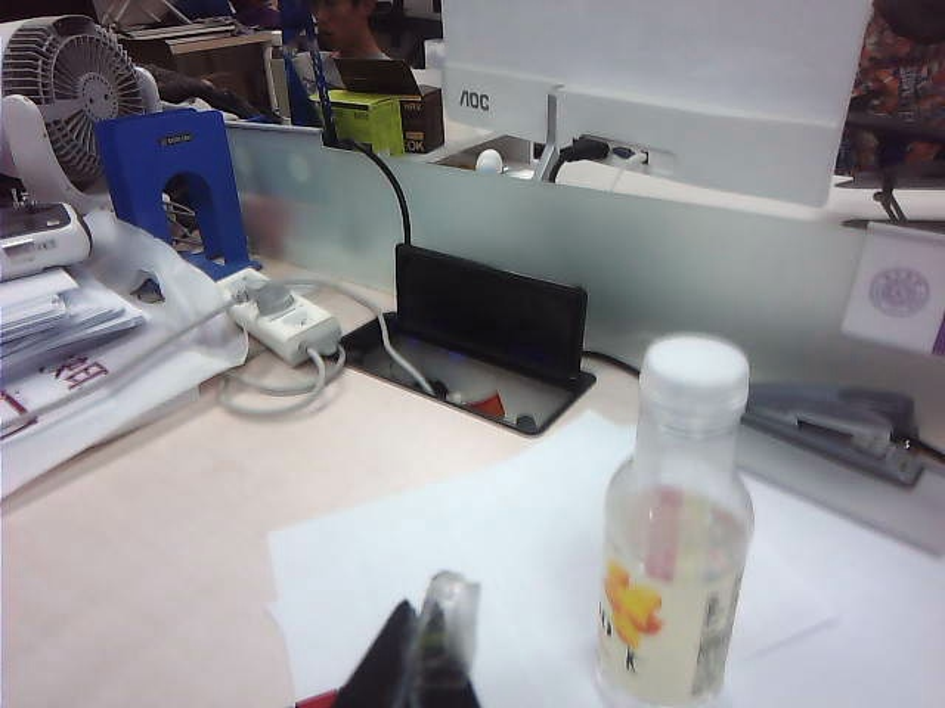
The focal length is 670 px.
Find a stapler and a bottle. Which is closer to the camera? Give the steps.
Stapler: pixel (864, 428), depth ≈ 48.9 cm
Bottle: pixel (677, 530), depth ≈ 27.7 cm
Depths: 27.7 < 48.9
Answer: bottle
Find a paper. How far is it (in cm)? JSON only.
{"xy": [517, 524], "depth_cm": 46.7}
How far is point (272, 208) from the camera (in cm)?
87.0
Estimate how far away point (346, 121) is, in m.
0.99
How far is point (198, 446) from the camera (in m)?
0.56
